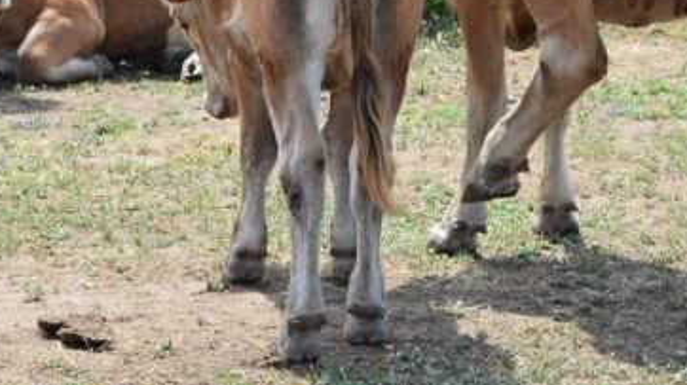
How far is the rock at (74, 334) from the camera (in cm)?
716.8
